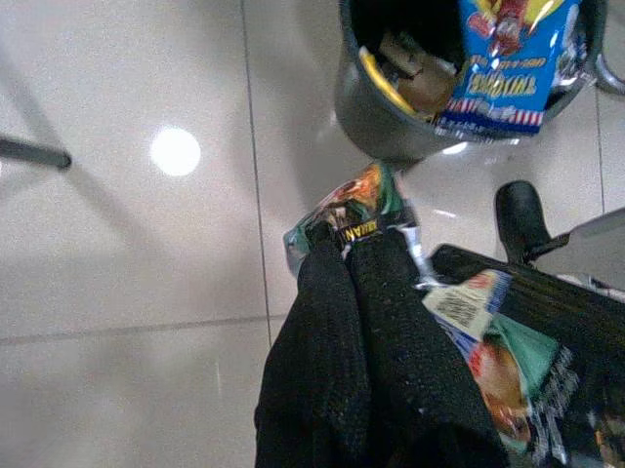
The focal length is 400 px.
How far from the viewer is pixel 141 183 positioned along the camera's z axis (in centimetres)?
61.7

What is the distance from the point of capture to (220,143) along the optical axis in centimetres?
62.2

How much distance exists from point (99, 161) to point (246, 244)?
26.3 cm

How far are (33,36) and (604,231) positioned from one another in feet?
2.745

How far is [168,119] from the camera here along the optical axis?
0.616 meters

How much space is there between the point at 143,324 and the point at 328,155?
400mm

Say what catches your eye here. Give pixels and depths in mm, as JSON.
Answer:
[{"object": "colourful wrapper", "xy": [356, 200], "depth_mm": 112}]

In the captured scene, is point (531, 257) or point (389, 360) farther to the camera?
point (531, 257)

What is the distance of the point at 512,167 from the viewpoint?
64.1 cm

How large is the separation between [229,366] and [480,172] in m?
0.515

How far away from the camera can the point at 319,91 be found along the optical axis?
62.5 cm

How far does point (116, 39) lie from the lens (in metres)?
0.607

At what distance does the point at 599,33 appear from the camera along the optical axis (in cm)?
39.2

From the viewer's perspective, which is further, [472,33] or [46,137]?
[46,137]

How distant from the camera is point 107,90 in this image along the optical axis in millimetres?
609

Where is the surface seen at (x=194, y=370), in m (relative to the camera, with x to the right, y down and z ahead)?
(-0.195, 0.217, 0.634)

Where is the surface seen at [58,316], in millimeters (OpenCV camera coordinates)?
(-408, 128, 619)

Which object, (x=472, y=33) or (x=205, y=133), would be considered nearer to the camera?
(x=472, y=33)
